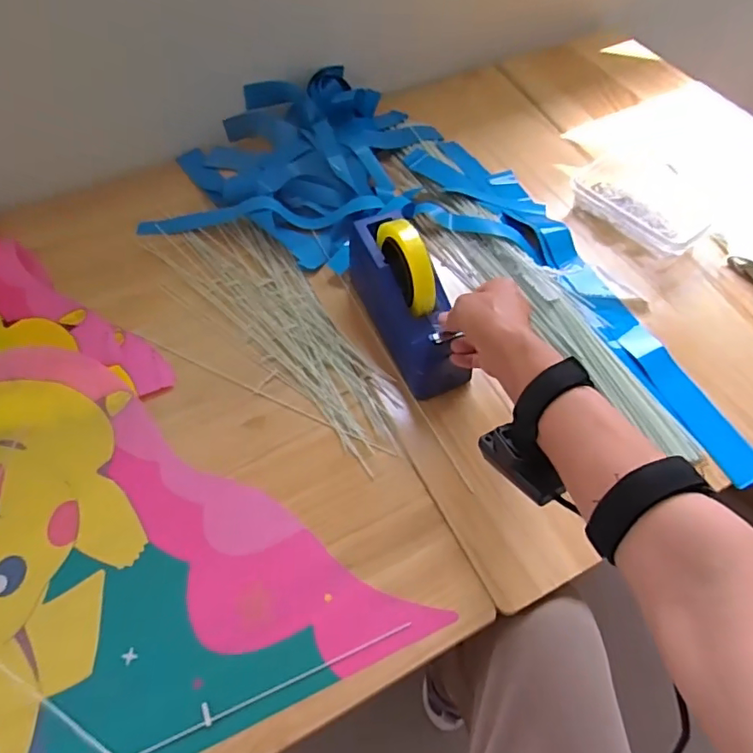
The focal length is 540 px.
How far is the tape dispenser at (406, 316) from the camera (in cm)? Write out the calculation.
Edge pixels: (367, 218), (441, 395)
Physical size ≈ 21.0 cm
Size in pixels = sqrt((441 - 367)^2 + (395 - 218)^2) = 192 px
Depth = focal length * physical size / size in pixels = 540 * 21.0 / 192 = 59.1 cm
